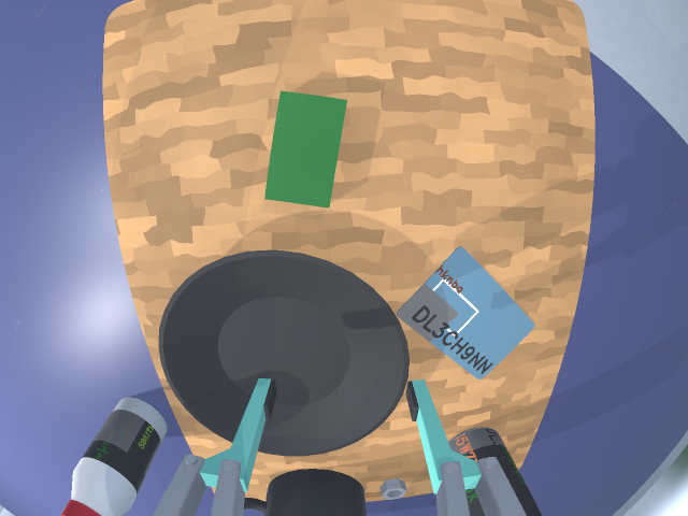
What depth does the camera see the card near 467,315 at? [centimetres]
18.8 cm
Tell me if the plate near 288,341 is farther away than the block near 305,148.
yes
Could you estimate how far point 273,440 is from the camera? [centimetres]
19.3 cm
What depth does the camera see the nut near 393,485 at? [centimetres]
23.0 cm
